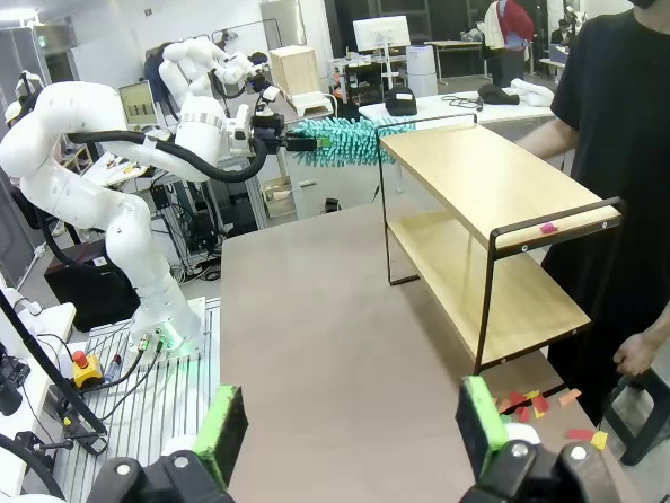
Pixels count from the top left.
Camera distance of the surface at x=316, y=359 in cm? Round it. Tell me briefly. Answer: 77 centimeters or so.
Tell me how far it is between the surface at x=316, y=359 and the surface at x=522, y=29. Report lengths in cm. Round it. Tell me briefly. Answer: About 413 centimeters.
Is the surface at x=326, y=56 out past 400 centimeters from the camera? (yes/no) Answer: Yes.
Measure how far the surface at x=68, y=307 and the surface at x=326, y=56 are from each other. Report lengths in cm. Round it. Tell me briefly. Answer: 479 centimeters
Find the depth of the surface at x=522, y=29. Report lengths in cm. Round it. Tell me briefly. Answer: I'd estimate 345 centimeters.
